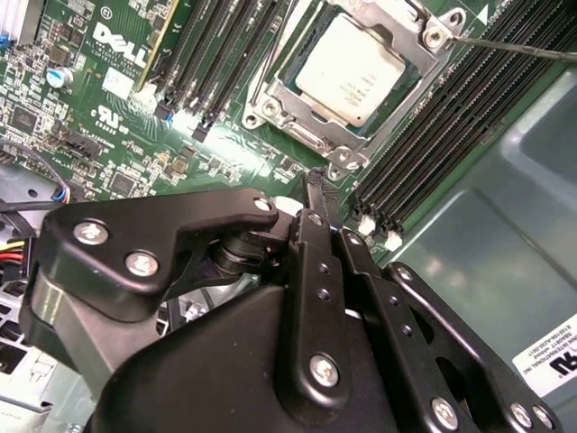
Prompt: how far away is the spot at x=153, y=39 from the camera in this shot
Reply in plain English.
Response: The distance from the camera to the spot at x=153, y=39 is 169 millimeters.

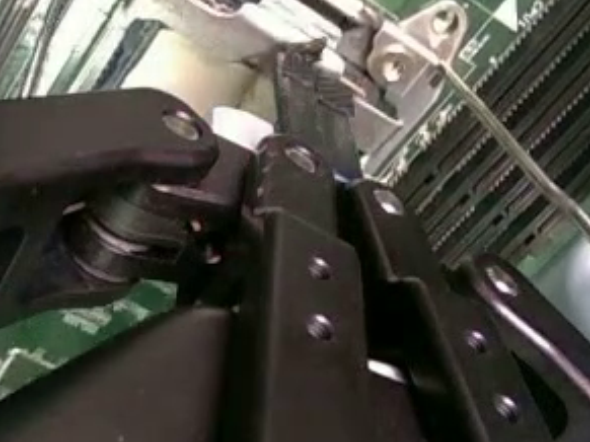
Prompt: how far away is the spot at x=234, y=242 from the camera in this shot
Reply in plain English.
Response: The distance from the camera to the spot at x=234, y=242 is 116 millimeters.

